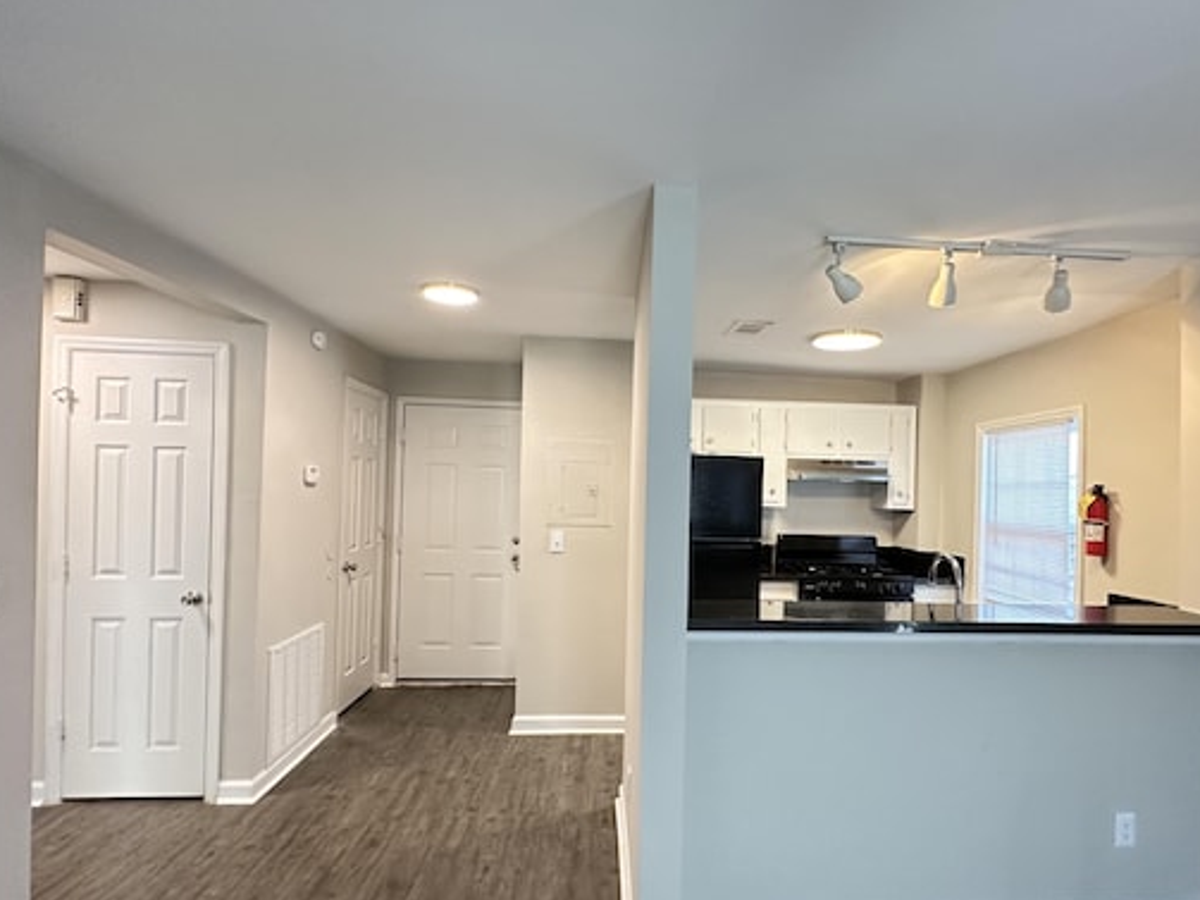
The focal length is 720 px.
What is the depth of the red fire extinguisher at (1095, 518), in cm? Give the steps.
Endpoints: (1097, 483), (1095, 559)
True span ~ 36.9 cm
Span in the image = sqrt((1097 - 1095)**2 + (559 - 483)**2) = 76 px
Depth = focal length * true span / span in the image = 720 * 36.9 / 76 = 349.6 cm
